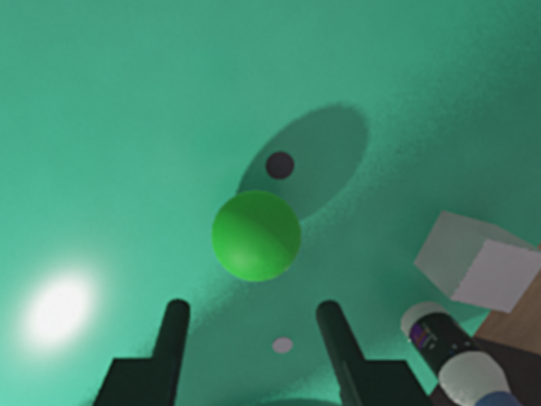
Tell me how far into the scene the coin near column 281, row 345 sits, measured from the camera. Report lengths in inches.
13.3 inches
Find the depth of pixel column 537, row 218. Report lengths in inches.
12.9 inches
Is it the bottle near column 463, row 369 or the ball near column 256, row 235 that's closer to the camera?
The ball
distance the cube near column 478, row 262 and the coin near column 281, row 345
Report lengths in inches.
7.2 inches
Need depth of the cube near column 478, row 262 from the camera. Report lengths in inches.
10.5 inches
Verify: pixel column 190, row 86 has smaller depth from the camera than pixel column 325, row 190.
Yes
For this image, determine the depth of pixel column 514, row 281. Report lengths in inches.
11.0 inches
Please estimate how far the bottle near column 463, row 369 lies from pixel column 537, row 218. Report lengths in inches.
5.9 inches
